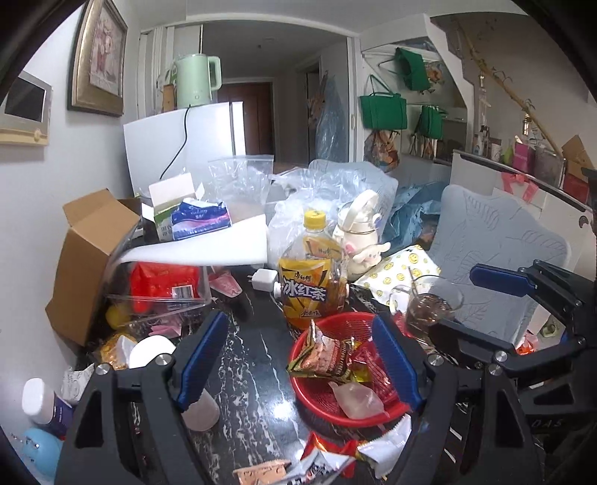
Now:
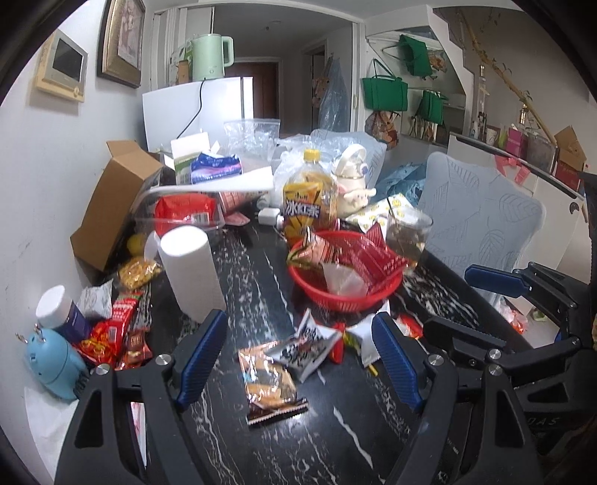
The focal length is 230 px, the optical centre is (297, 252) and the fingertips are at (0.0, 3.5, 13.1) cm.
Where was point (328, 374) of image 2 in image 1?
out of view
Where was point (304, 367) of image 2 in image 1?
out of view
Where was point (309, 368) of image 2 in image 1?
out of view
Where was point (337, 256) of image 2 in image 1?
[349, 355]
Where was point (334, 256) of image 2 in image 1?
[345, 357]
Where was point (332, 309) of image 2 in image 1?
[344, 426]
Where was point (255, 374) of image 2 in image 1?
out of view
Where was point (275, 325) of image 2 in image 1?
[278, 436]
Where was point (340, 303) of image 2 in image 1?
[352, 424]
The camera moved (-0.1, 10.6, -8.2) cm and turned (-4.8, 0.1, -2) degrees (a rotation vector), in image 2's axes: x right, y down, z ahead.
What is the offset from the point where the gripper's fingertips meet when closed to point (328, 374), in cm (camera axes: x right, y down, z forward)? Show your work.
In image 1: out of view, so can't triangulate
Estimated depth: about 25.2 cm
Right of the camera: about 3.8 cm
Down from the camera: about 15.0 cm
From the fingertips = (right, down, depth) - fingertips = (3.8, 15.0, 25.2) - (0.0, 3.5, 13.1) = (3.8, 11.5, 12.1) cm
Would closing now pinch that exact spot? no
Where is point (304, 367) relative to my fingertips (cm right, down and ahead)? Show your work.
In image 1: out of view, so can't triangulate
Estimated depth: about 24.7 cm
Right of the camera: about 0.8 cm
Down from the camera: about 13.6 cm
From the fingertips = (right, down, depth) - fingertips = (0.8, 13.6, 24.7) - (0.0, 3.5, 13.1) = (0.8, 10.1, 11.6) cm
Would closing now pinch that exact spot? no
